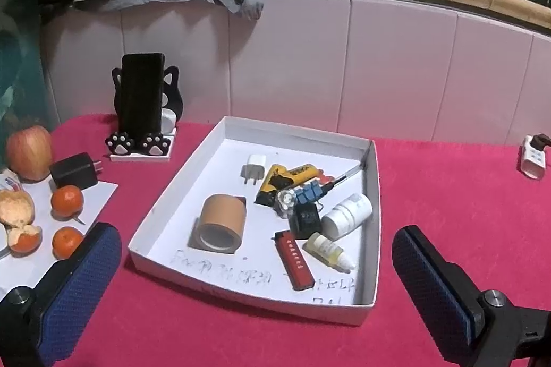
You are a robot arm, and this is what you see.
Moving the tape roll seen at (x=220, y=227) toward the white bottle seen at (x=323, y=248): is that a move to the left or to the right in this view?
a: left
b: right

b: right

is the tape roll seen at (x=220, y=227) more than 30 mm across
a: Yes
b: No

a: Yes

With respect to the red bar seen at (x=300, y=274), what is the relative position of the white bottle seen at (x=323, y=248) along the camera's left/right, up/down and forward/back axes?
a: left by 28 mm, up by 22 mm, forward by 22 mm
b: right by 28 mm, down by 22 mm, forward by 22 mm
c: left by 28 mm, down by 22 mm, forward by 22 mm
d: right by 28 mm, up by 22 mm, forward by 22 mm

d: right by 28 mm, up by 22 mm, forward by 22 mm

